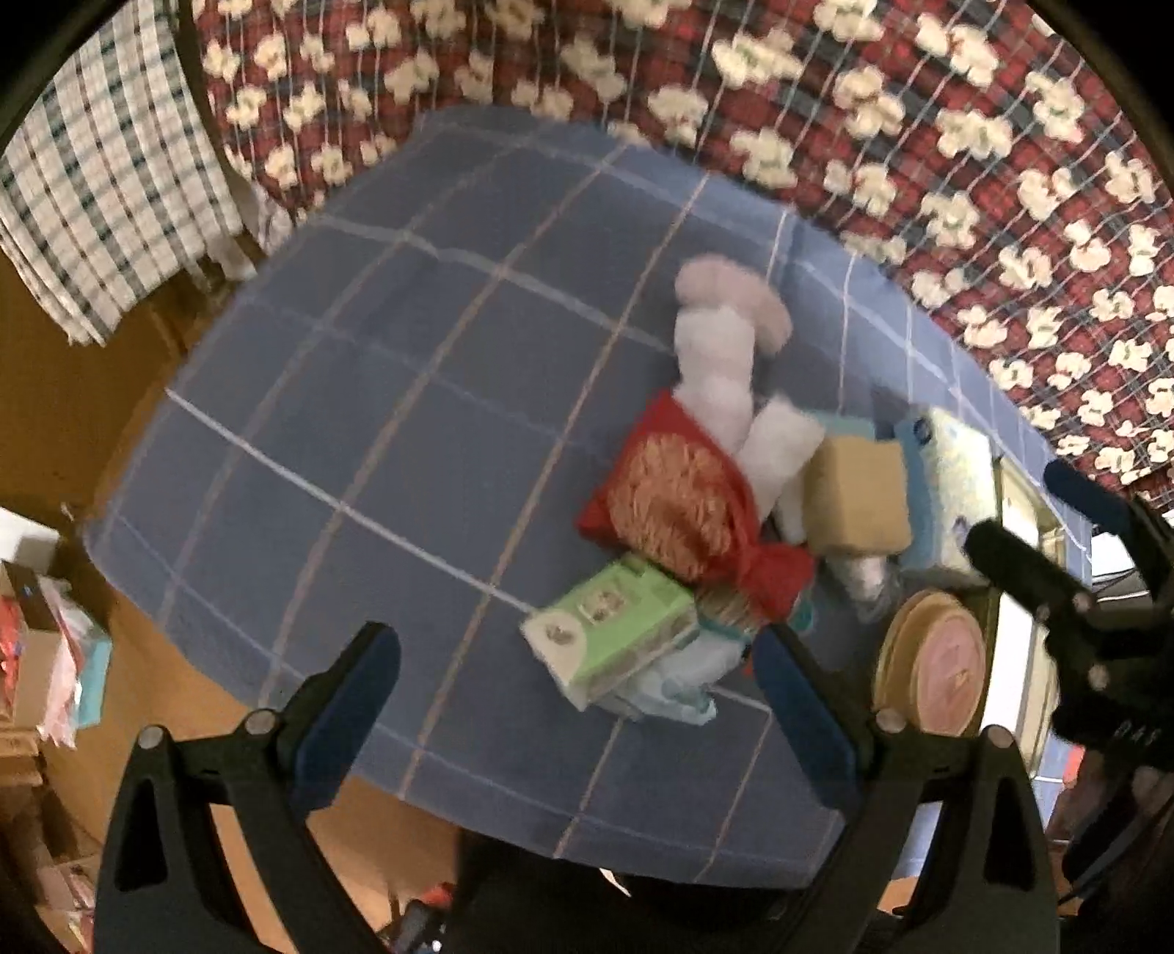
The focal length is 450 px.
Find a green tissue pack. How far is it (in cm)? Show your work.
Position in the image: (616, 623)
Edges: (547, 670), (676, 580)
Apparent span = √((676 − 547)² + (670 − 580)²) = 157 px
Physical span ≈ 7.0 cm
Distance from the camera = focal length × physical span ÷ apparent span = 450 × 7.0 ÷ 157 = 20.1 cm
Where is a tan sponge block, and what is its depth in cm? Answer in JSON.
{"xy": [860, 495], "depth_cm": 20.0}
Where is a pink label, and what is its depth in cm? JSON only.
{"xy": [937, 661], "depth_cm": 19.7}
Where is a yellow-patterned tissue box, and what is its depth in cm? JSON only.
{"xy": [951, 483], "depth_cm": 23.6}
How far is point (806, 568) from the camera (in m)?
0.19
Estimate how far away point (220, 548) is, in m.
0.20
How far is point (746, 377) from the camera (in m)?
0.23
